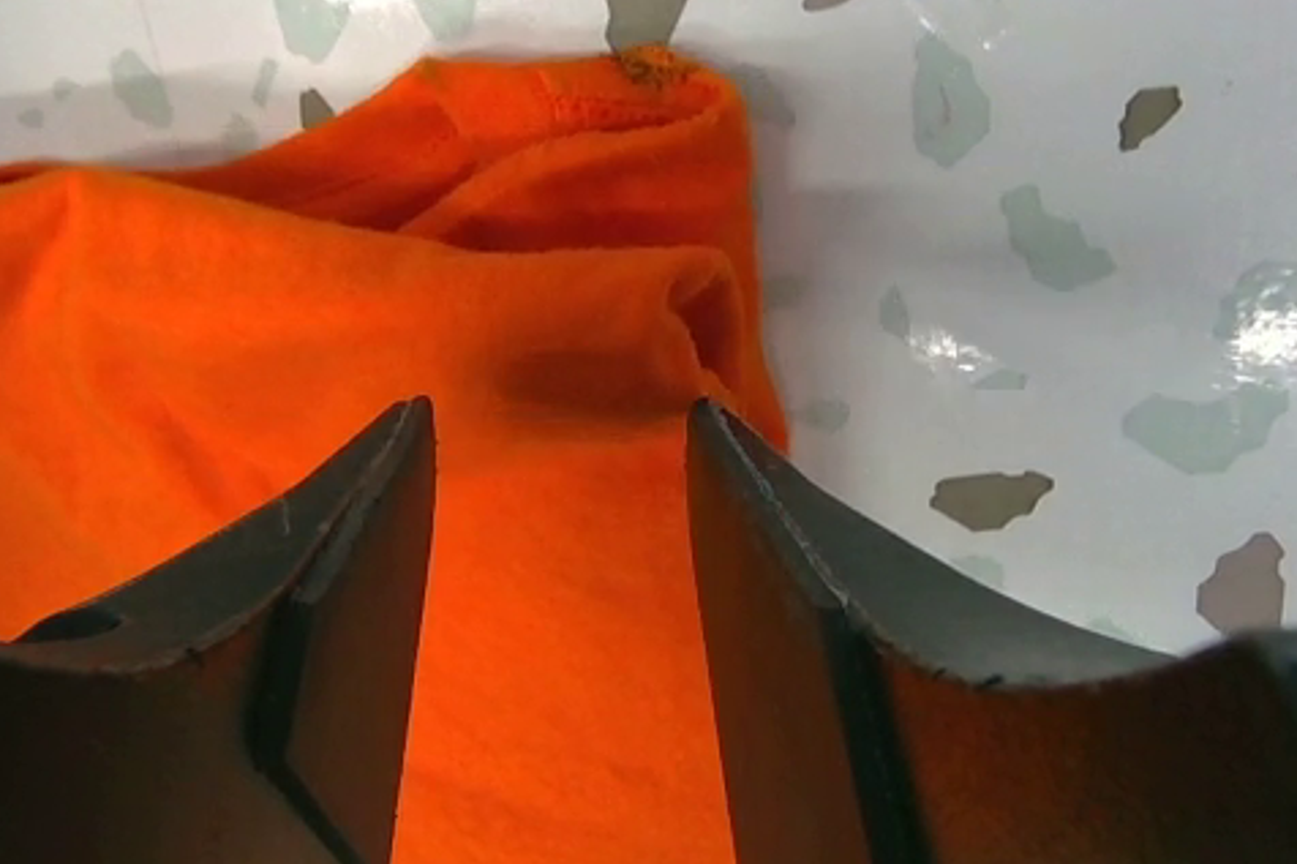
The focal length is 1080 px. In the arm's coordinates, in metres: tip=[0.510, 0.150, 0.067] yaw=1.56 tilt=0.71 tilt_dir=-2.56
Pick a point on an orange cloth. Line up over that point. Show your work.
Orange cloth: at (74, 363)
Going straight down, the gripper lands at: (601, 387)
Error right in the image ≈ -0.116 m
Error up in the image ≈ -0.015 m (measured parallel to the ground, though from here the point appears above the landing spot)
Image right, in the arm's axes = (cos(yaw), sin(yaw)) = (cos(1.56), sin(1.56)) = (0.011, 1.000)
Image up, in the arm's axes = (-sin(yaw), cos(yaw)) = (-1.000, 0.011)
Move = error right × image right + error up × image up = -0.116 × (0.011, 1.000) + (-0.015) × (-1.000, 0.011) = (0.014, -0.116) m
Goal = tip + move = (0.510, 0.150) + (0.014, -0.116) = (0.524, 0.034) m
Distance to move = √(0.014² + (-0.116)²) = 0.117 m
Lined up before moving (within 0.02 m)? 0.117 ≥ 0.02, so no
